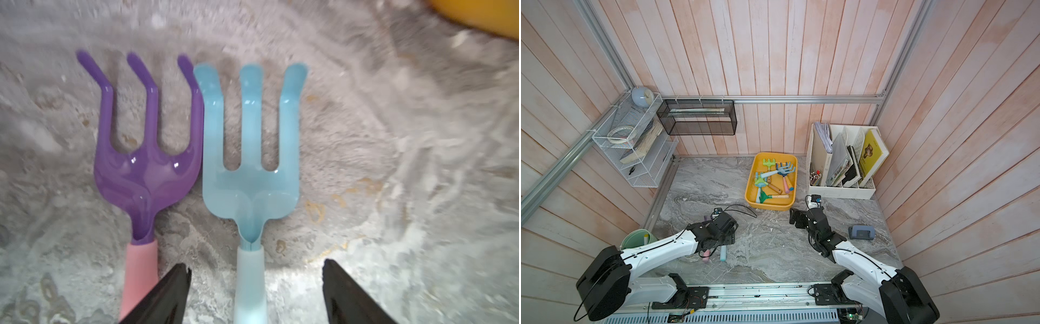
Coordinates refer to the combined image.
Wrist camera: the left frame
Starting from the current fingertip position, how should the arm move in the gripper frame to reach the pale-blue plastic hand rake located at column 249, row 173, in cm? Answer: 0.4 centimetres to the left, 2.8 centimetres up and 4.5 centimetres forward, gripper frame.
